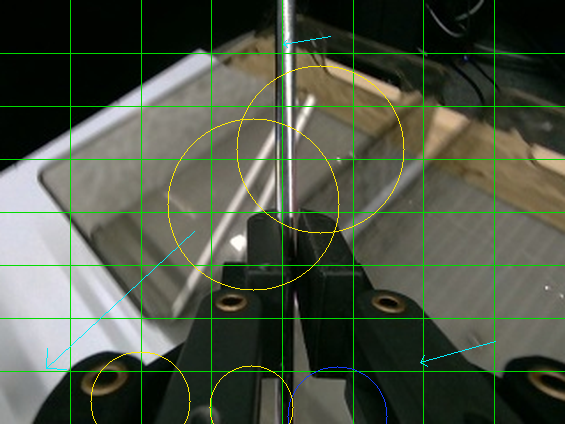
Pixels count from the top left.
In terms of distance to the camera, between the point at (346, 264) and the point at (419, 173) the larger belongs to the point at (419, 173).
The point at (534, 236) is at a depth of 28.4 cm.
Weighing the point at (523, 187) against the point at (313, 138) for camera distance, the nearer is the point at (523, 187).
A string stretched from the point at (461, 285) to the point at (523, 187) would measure 9.5 cm.
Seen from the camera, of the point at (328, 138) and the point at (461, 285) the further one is the point at (328, 138).
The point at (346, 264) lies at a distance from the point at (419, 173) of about 26.8 cm.
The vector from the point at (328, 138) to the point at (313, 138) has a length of 1.4 cm.
